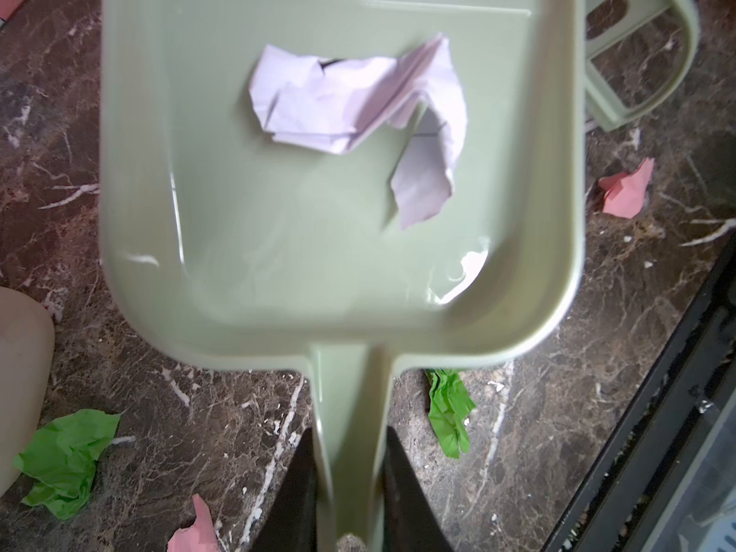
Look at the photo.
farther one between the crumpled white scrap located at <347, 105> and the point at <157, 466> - the point at <157, 466>
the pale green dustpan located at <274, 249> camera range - 0.096 m
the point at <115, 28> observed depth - 0.073 m
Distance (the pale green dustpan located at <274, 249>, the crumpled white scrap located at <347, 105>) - 0.047 m
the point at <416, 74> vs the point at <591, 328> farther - the point at <591, 328>
